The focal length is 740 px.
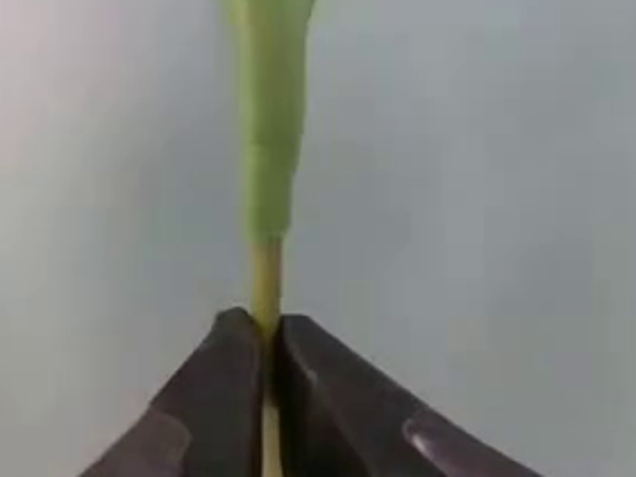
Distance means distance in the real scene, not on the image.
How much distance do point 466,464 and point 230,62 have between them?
0.315 ft

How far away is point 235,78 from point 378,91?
30 mm

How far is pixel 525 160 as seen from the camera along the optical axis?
16.7cm

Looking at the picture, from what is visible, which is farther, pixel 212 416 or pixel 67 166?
pixel 67 166

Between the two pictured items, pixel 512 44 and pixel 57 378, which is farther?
pixel 512 44

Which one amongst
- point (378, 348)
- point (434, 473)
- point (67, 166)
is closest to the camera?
point (434, 473)

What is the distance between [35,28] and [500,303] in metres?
0.113

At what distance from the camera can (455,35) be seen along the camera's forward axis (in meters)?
0.156

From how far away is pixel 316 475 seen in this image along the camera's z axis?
0.080 meters

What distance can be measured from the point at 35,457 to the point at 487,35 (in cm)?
12.5

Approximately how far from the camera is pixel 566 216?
0.173 metres

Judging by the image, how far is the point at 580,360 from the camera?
0.593ft

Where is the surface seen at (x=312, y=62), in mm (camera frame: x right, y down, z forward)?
(-2, -35, 146)

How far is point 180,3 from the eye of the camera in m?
0.134

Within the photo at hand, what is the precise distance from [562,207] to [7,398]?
0.124m

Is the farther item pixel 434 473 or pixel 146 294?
pixel 146 294

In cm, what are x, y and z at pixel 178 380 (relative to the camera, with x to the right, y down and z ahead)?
(-1.6, 1.6, 8.2)

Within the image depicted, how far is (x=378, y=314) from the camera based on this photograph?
0.160 metres

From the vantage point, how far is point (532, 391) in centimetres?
17.7

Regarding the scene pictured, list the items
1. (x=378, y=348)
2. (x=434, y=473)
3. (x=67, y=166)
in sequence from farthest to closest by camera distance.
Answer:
(x=378, y=348) > (x=67, y=166) > (x=434, y=473)

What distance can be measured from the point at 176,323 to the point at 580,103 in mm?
99

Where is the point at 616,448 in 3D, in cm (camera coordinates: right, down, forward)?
(7.0, 5.0, 18.9)

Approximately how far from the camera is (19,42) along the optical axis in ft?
0.409
